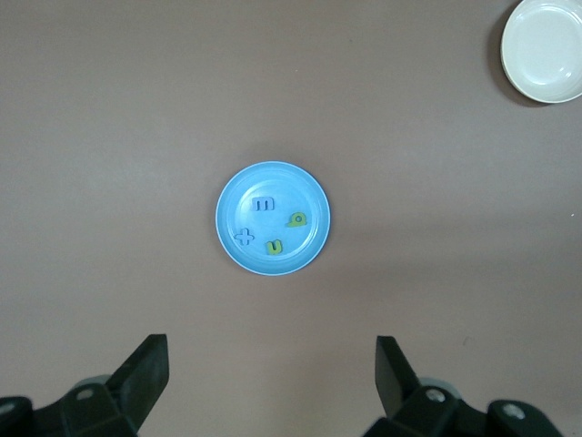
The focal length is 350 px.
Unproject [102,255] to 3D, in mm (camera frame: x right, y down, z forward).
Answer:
(-341, 59, 624)

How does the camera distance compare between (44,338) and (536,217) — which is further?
(536,217)

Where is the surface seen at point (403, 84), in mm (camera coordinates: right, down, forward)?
(198, -250, 636)

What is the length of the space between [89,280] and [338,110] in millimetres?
540

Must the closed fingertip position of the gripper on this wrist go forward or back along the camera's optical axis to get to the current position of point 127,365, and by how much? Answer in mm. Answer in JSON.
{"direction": "back", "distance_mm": 42}

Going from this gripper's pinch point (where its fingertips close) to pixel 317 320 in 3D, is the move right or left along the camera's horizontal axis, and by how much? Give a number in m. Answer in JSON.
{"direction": "right", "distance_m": 0.055}

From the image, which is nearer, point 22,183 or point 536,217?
point 22,183

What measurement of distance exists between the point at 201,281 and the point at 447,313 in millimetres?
470

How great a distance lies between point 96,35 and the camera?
0.596m

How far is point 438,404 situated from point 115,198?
2.088 feet

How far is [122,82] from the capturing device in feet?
1.983

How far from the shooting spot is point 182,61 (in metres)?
0.608

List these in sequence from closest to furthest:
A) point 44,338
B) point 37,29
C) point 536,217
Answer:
point 37,29 → point 44,338 → point 536,217

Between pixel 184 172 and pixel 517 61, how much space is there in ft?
2.068

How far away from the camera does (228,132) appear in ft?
2.043

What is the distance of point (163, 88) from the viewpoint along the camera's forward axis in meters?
0.610

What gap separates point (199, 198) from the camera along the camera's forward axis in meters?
0.628

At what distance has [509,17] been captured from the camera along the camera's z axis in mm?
637

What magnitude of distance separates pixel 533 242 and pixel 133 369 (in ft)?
2.489

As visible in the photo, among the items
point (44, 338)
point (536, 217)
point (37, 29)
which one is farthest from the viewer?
point (536, 217)

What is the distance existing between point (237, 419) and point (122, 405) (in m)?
0.635

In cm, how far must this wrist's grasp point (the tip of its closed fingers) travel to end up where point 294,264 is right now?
46.4

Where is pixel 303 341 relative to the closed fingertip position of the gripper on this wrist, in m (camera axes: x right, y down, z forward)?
(0.028, 0.161, 0.496)

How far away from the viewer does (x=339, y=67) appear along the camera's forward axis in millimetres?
627

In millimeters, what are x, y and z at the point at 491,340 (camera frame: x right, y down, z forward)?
(386, 230, 683)

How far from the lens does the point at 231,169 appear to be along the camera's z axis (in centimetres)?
62.8
